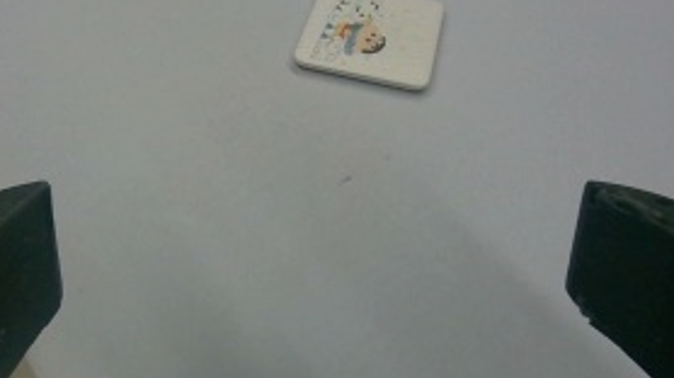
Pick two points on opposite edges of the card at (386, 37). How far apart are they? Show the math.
Physical size ≈ 5.6 cm
Edges: (309, 23), (435, 47)
Size in pixels = √((435 − 309)² + (47 − 23)²) = 128 px
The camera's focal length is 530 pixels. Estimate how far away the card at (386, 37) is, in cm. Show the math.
Depth = focal length × physical size / size in pixels = 530 × 5.6 / 128 = 23.2 cm
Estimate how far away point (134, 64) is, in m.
0.232
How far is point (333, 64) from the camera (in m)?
0.223
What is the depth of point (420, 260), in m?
0.176
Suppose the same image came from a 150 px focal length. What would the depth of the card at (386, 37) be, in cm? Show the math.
Depth = focal length × physical size / size in pixels = 150 × 5.6 / 128 = 6.6 cm
